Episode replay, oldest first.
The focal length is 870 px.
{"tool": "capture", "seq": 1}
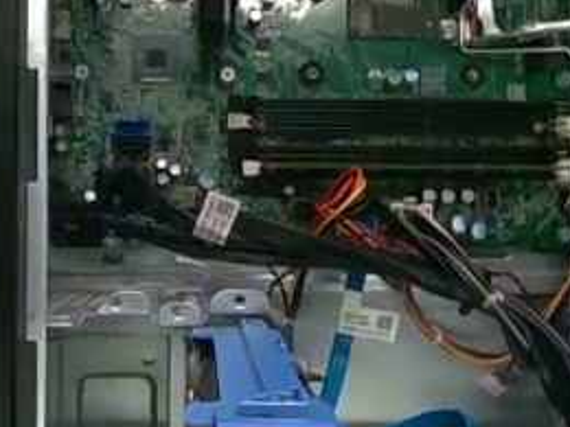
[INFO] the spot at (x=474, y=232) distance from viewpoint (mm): 408
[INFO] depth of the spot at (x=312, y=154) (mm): 394
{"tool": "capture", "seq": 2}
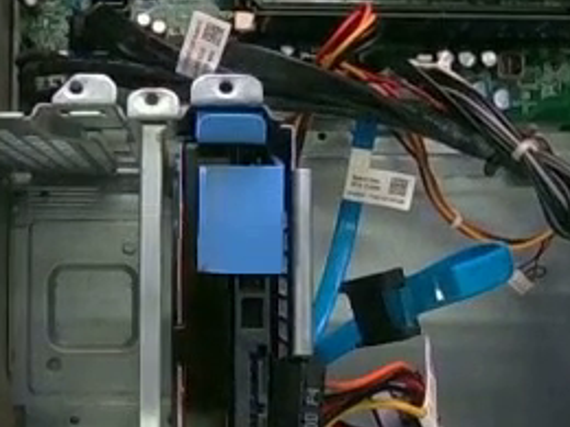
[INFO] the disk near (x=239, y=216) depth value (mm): 213
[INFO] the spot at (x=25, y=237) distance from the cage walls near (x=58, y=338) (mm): 44
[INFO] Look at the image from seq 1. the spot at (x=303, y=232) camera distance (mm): 330
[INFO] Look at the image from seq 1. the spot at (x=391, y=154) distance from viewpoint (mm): 400
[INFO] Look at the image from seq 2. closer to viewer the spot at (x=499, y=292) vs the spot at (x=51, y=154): spot at (x=51, y=154)
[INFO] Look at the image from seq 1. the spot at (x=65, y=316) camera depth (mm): 260
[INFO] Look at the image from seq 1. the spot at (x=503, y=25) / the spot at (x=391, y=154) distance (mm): 84
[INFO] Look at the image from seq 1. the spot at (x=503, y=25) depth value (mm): 418
